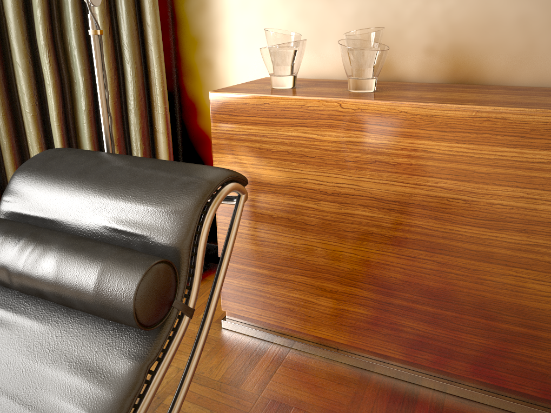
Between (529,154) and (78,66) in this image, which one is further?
(78,66)

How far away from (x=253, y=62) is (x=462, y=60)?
79 centimetres

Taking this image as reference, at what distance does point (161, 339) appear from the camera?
3.04ft

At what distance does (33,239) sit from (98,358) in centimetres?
27

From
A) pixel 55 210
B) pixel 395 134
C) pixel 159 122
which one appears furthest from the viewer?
pixel 159 122

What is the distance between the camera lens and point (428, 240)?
1.37 m

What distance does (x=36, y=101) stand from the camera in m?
1.76

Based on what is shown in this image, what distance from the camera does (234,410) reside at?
4.88 ft

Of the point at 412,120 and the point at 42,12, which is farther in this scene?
the point at 42,12

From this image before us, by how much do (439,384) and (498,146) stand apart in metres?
0.77

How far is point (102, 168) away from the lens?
1113mm

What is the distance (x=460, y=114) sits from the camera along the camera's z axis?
121cm

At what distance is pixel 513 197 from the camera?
123cm

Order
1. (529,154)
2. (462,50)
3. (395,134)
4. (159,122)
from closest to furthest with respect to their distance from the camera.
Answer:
(529,154)
(395,134)
(462,50)
(159,122)

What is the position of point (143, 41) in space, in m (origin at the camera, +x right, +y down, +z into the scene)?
(-0.52, -0.65, 1.83)

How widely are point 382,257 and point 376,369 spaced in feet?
1.35

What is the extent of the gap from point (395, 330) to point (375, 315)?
74 millimetres

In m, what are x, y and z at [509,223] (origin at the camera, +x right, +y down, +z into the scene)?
(0.61, 0.04, 1.26)

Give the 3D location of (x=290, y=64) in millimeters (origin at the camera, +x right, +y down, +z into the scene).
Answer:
(47, -454, 1489)

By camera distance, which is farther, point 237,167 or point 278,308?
point 278,308

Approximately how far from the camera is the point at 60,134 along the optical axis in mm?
1799

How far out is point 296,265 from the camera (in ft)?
5.24

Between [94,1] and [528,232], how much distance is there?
1.31 metres
